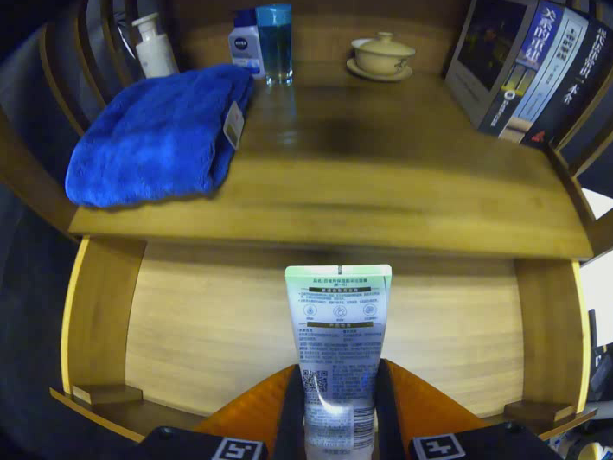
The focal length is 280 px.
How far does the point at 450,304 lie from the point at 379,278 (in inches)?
8.81

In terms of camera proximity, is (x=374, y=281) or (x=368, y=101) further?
(x=368, y=101)

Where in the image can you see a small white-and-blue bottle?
[245,43]

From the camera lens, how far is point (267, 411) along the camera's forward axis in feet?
0.280

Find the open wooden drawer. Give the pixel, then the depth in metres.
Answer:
(211,341), 0.265 metres

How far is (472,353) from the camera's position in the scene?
0.784 feet

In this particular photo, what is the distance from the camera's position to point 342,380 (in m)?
0.110

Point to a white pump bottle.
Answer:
(154,46)

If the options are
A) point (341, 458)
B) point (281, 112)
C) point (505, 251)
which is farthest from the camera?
point (281, 112)

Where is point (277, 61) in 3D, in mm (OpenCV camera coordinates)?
(-43, -246, 298)

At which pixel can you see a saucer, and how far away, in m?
(379, 77), 0.310 m

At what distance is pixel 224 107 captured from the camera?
8.81 inches

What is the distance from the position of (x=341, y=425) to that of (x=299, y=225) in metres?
0.156

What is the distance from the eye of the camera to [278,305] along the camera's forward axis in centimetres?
28.0

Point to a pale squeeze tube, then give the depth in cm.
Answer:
(339, 341), 10.9 cm

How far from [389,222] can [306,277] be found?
12.3 centimetres

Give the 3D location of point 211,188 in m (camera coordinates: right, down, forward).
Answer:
(-0.075, -0.039, 0.212)

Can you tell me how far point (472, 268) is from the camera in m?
0.287

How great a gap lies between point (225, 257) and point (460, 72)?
413 millimetres

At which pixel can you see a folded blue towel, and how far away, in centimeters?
(159, 138), 20.2 centimeters

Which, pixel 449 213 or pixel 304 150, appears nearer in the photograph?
pixel 449 213

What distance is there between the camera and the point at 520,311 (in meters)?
0.253

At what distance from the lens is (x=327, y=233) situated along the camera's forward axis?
0.205 m
